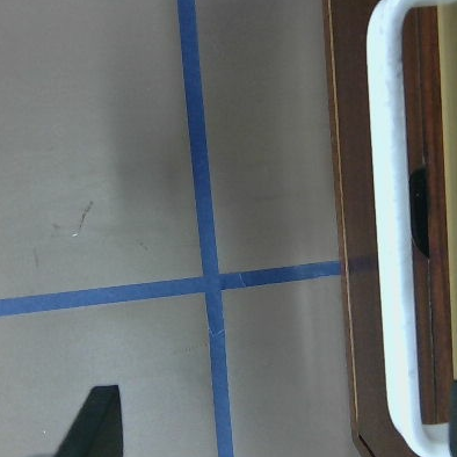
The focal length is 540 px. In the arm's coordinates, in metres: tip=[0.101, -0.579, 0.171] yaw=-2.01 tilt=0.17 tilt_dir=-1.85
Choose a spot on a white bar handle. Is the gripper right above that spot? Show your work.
White bar handle: at (426, 440)
Where the gripper would land: (213, 271)
Gap right in the image ≈ 0.056 m
Gap up in the image ≈ -0.030 m
Image right, in the arm's axes = (cos(yaw), sin(yaw)) = (cos(-2.01), sin(-2.01)) = (-0.425, -0.905)
Image up, in the arm's axes = (-sin(yaw), cos(yaw)) = (0.905, -0.425)
Move = gap right · image right + gap up · image up = 0.056 · (-0.425, -0.905) + (-0.030) · (0.905, -0.425) = (-0.051, -0.038) m
Goal = tip + move = (0.101, -0.579) + (-0.051, -0.038) = (0.050, -0.617) m
Length of the move = √((-0.051)² + (-0.038)²) = 0.064 m
Lined up (within 0.02 m)? 0.064 ≥ 0.02, so no
